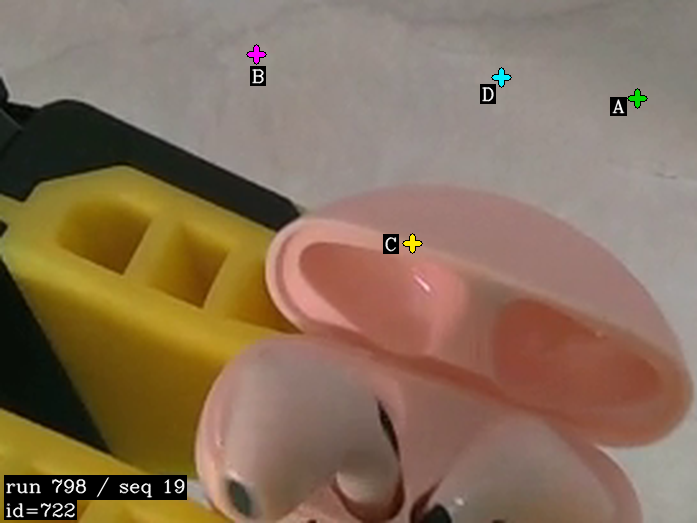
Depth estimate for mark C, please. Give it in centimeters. 10.3 cm
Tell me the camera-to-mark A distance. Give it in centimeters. 37.1 cm
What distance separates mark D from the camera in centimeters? 40.4 cm
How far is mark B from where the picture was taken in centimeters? 47.8 cm
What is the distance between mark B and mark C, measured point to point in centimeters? 39.1 cm
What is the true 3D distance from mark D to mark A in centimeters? 5.8 cm
